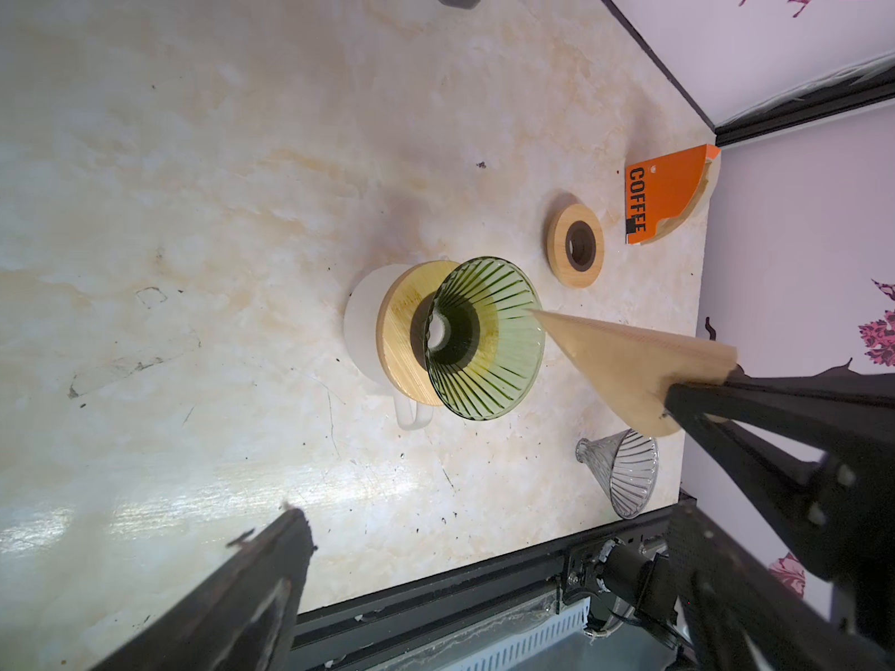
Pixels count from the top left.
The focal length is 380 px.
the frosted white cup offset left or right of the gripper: Left by 9.6 cm
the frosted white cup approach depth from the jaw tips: 19.7 cm
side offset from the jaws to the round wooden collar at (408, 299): Left by 5.0 cm
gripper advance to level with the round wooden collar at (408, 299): 17.3 cm
